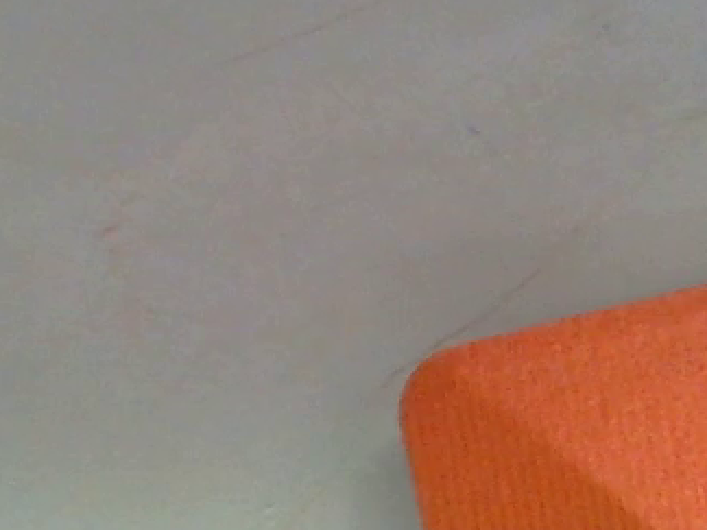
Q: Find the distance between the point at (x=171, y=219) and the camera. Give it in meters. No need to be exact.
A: 0.12 meters
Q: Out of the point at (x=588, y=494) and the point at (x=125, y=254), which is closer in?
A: the point at (x=588, y=494)
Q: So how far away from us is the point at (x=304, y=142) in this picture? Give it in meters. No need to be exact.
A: 0.12 meters
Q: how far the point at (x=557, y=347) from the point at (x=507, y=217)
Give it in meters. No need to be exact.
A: 0.02 meters
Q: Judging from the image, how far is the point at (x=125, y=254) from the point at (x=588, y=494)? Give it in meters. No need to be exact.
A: 0.07 meters
